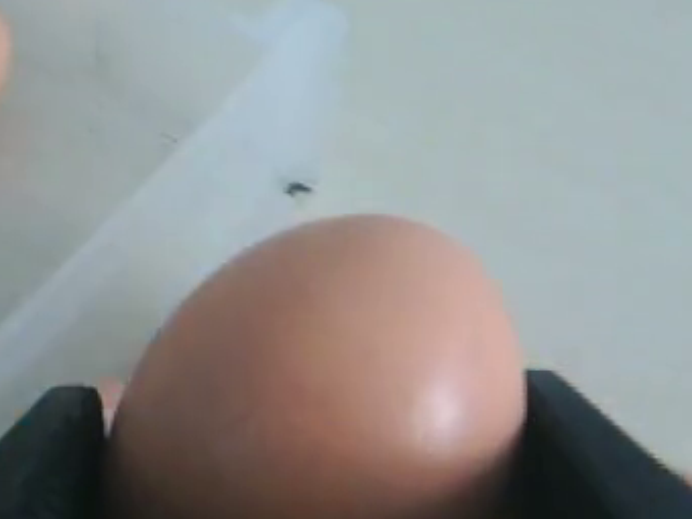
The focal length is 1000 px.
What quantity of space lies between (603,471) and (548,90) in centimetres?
28.4

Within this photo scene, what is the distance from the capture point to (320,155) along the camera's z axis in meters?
0.330

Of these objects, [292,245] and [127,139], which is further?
[127,139]

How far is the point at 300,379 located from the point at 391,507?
0.047 ft

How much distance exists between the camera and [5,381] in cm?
21.4

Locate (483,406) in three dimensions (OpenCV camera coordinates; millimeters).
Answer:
(13, 14, 99)

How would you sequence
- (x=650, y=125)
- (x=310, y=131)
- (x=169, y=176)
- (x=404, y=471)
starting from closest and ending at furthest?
1. (x=404, y=471)
2. (x=169, y=176)
3. (x=310, y=131)
4. (x=650, y=125)

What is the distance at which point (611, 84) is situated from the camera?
36.9cm

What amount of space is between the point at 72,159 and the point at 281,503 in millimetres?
241

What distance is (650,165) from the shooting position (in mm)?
348

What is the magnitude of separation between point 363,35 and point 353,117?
0.136 feet

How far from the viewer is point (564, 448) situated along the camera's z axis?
0.100 m

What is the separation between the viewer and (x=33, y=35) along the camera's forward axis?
327 millimetres

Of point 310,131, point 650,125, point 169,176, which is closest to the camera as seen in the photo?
point 169,176

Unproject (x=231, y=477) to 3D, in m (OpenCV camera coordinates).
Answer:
(-0.011, 0.020, 0.093)

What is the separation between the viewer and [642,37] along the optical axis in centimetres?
38.6

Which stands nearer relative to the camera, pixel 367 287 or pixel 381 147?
pixel 367 287

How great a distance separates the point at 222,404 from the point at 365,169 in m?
0.240

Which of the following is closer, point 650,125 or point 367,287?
point 367,287

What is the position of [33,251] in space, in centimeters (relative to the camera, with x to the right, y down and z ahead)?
(-9.2, -0.2, 29.3)

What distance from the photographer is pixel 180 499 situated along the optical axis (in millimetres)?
96

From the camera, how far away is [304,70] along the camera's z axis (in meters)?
0.279
